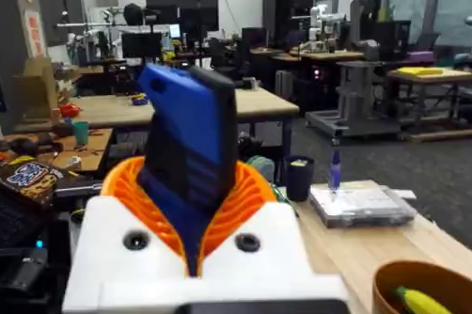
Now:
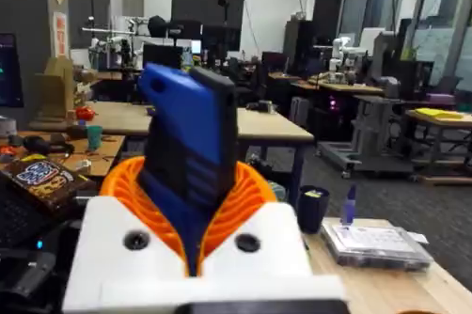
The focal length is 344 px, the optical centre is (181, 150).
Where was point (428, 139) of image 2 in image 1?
[412, 98]
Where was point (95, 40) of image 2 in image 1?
[72, 35]
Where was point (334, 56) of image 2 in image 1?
[313, 25]
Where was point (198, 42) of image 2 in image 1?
[176, 26]
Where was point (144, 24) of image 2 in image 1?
[119, 14]
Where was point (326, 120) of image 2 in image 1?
[311, 90]
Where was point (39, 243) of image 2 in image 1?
[39, 243]
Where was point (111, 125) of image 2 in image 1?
[97, 119]
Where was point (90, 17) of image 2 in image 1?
[64, 12]
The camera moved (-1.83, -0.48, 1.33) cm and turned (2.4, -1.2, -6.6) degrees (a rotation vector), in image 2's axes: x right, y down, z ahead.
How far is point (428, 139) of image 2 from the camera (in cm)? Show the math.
Match in image 1: (412, 98)
Lens distortion: small
Corrected for the turn = (412, 98) rotated by (-2.4, 1.2, 6.6) degrees = (425, 140)
Parallax in x = 425 - 428 = -3 px, too small to triangulate
Depth ≈ 380.2 cm
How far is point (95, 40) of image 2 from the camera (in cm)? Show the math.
Match in image 1: (72, 35)
Lens distortion: small
Corrected for the turn = (72, 35) rotated by (-2.4, 1.2, 6.6) degrees = (94, 40)
Parallax in x = 94 - 95 = -1 px, too small to triangulate
Depth ≈ 495.1 cm
